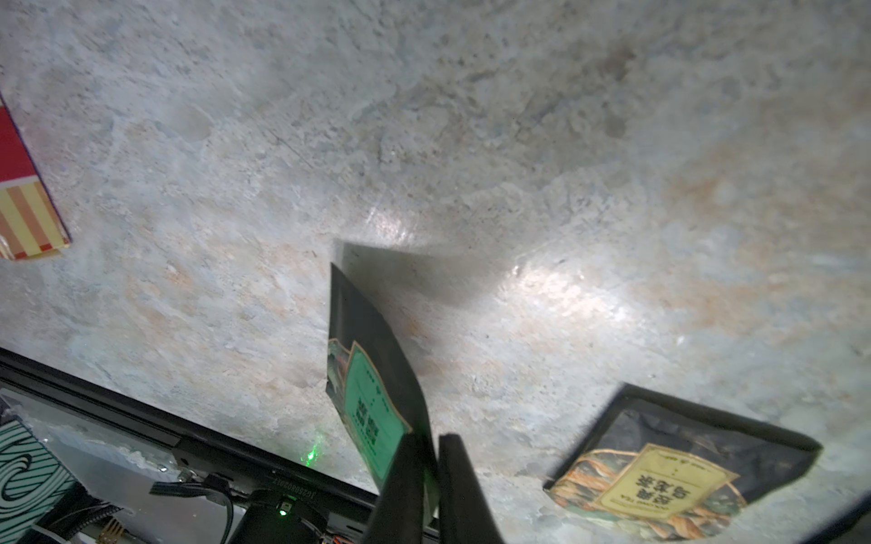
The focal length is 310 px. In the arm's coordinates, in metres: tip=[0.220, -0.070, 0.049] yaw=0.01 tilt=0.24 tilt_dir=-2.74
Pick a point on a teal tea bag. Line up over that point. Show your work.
Teal tea bag: at (372, 404)
Where the gripper would land: (452, 347)
Gap right in the picture ≈ -0.023 m
Gap up in the picture ≈ 0.003 m
Picture right, in the arm's axes = (cos(yaw), sin(yaw)) = (cos(0.01), sin(0.01)) = (1.000, 0.010)
Picture up, in the arm's axes = (-sin(yaw), cos(yaw)) = (-0.010, 1.000)
Move = gap right × picture right + gap up × picture up = -0.023 × (1.000, 0.010) + 0.003 × (-0.010, 1.000) = (-0.023, 0.003) m
New position = tip + move = (0.220, -0.070) + (-0.023, 0.003) = (0.197, -0.067) m
Distance to move = √((-0.023)² + 0.003²) = 0.023 m
Already lined up (within 0.02 m)? 0.023 ≥ 0.02, so no
